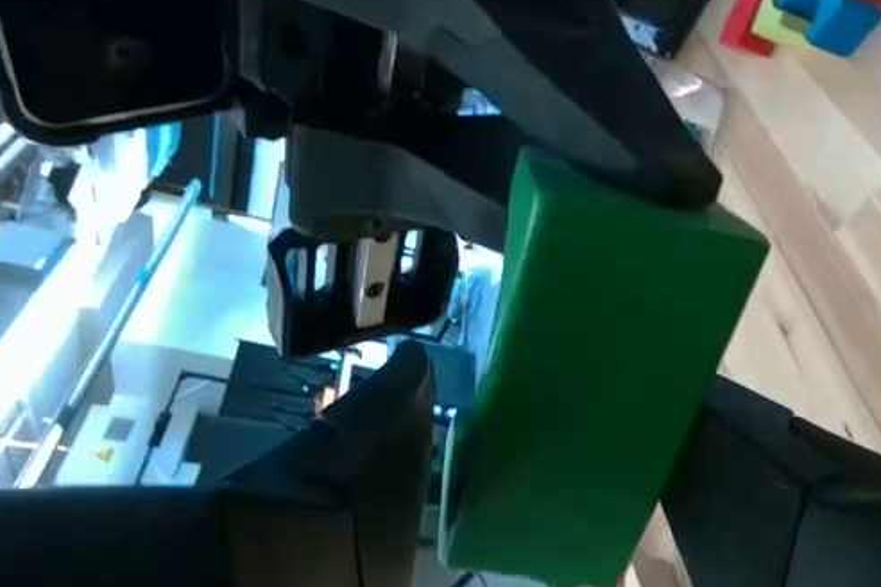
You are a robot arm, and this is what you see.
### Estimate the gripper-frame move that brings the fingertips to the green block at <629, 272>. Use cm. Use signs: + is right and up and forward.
[1.0, 2.9, -2.4]

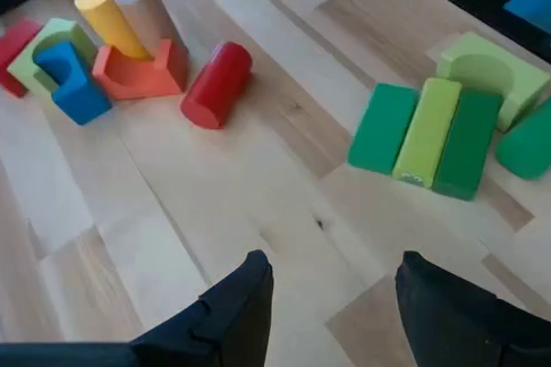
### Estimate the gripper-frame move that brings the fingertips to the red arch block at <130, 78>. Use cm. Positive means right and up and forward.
[-14.2, 5.3, 20.5]

